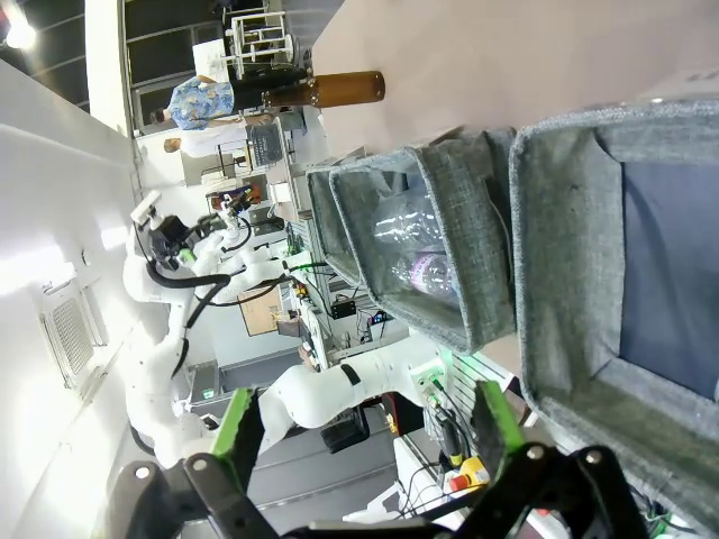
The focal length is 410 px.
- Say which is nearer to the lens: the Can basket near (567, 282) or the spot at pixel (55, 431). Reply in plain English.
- Should be the Can basket near (567, 282).
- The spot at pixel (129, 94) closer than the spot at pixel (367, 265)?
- no
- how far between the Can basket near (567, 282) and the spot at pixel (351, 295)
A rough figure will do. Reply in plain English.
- About 220cm.
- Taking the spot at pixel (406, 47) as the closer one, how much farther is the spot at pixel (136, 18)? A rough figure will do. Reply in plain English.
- Close to 379cm.
